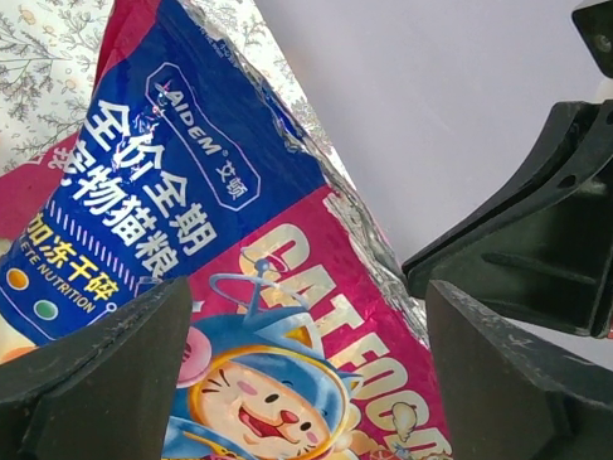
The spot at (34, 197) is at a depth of 0.30 m.
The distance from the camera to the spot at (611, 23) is 0.23 m.
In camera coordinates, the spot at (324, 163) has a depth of 0.23 m.
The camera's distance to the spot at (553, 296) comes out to 0.22 m.
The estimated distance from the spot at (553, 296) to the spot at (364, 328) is 0.08 m.
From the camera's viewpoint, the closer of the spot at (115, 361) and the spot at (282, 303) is the spot at (115, 361).
